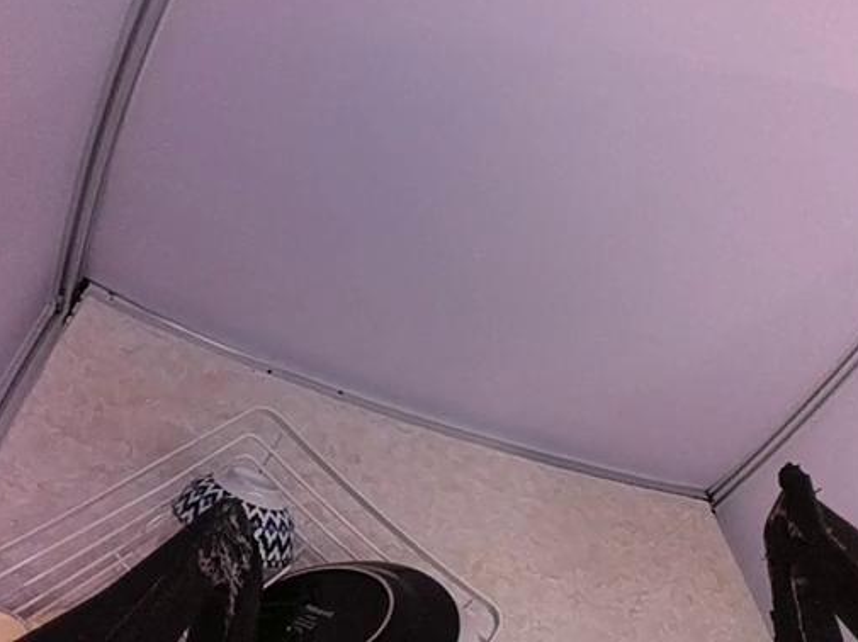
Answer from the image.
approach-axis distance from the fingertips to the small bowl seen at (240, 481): 24.7 centimeters
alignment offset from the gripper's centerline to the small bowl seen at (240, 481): left by 21.8 centimeters, down by 29.2 centimeters
